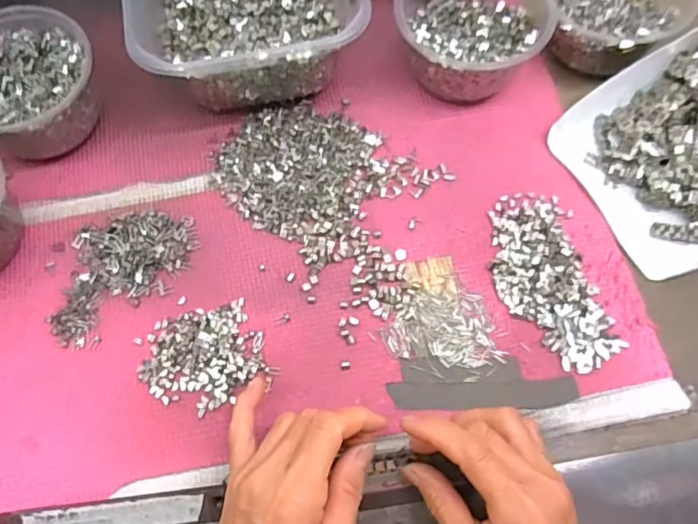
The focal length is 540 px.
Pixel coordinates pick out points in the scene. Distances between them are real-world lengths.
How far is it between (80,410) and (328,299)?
181 millimetres

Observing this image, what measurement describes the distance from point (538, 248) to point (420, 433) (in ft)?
0.573

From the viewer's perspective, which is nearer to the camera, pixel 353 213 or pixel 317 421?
pixel 317 421

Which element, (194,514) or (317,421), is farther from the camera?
(194,514)

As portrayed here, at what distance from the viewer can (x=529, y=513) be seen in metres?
0.256

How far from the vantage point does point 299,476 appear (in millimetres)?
259

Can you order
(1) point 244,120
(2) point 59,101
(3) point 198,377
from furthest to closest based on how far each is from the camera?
(1) point 244,120
(2) point 59,101
(3) point 198,377

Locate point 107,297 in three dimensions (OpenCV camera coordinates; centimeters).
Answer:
(-17.2, 2.6, 38.0)

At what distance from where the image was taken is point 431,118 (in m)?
0.450

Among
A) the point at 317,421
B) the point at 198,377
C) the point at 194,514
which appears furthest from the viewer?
the point at 198,377

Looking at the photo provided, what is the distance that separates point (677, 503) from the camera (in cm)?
32.6

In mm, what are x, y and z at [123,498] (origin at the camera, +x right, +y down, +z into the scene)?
(-138, 144, 314)

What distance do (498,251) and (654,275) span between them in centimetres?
11.6

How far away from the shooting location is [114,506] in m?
0.311

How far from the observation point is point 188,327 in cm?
36.8

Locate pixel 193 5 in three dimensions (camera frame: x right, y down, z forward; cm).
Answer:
(-13.2, -21.4, 47.2)

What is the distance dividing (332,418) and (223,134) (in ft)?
0.880

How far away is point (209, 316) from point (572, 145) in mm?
306

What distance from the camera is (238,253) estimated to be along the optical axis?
0.396 m

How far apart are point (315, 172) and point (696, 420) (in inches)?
12.51

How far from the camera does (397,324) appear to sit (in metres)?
0.370

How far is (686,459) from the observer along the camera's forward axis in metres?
0.337

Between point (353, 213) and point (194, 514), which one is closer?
point (194, 514)
